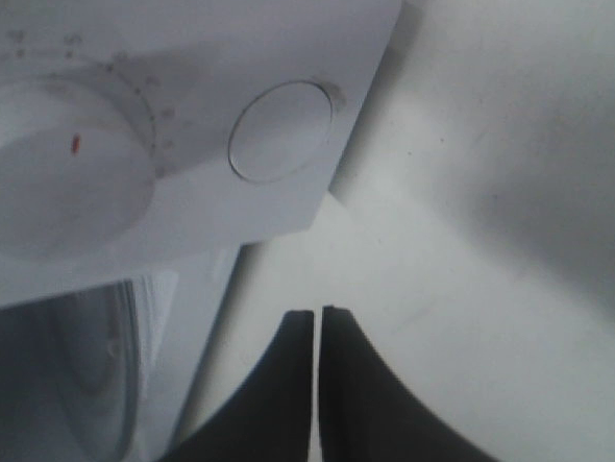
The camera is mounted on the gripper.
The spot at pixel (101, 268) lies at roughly 146 mm from the camera.
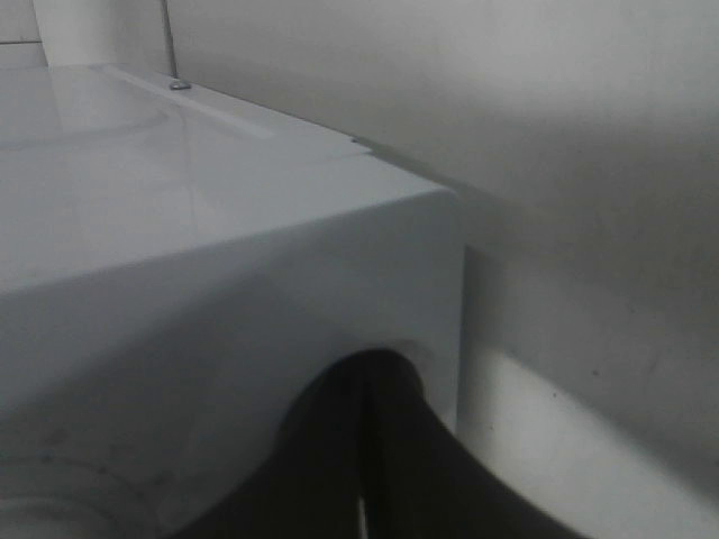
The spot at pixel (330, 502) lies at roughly 66 mm from the camera.
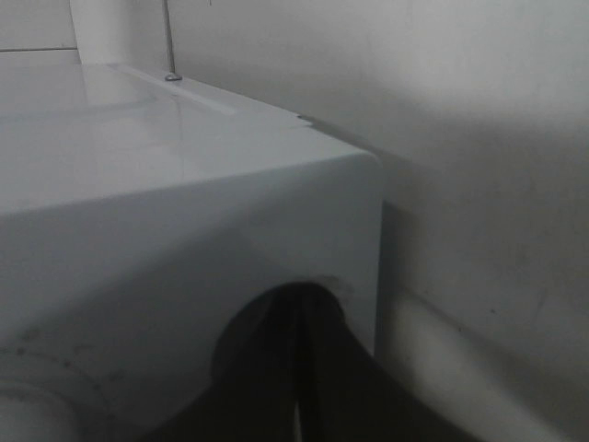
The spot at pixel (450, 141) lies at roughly 109 mm from the camera.
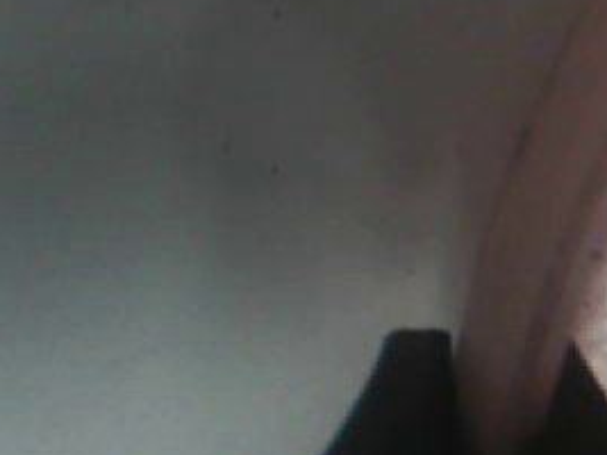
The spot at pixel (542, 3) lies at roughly 139 mm from the camera.
